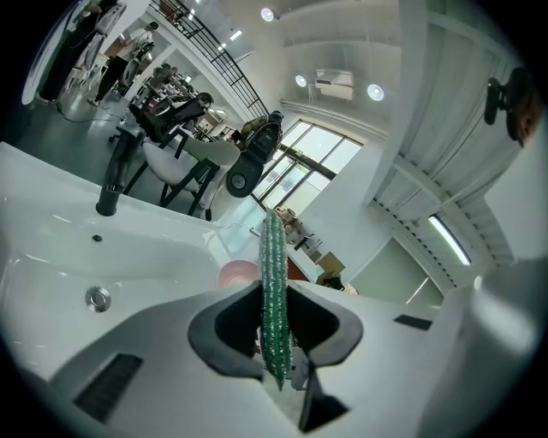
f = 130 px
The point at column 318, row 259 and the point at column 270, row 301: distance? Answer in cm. about 374 centimeters
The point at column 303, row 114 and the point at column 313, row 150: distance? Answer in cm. about 207 centimeters
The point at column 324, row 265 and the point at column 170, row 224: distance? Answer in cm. about 366 centimeters
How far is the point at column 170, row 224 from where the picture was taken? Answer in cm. about 29 centimeters
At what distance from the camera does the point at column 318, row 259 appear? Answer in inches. about 134 inches
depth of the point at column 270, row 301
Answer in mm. about 86 millimeters
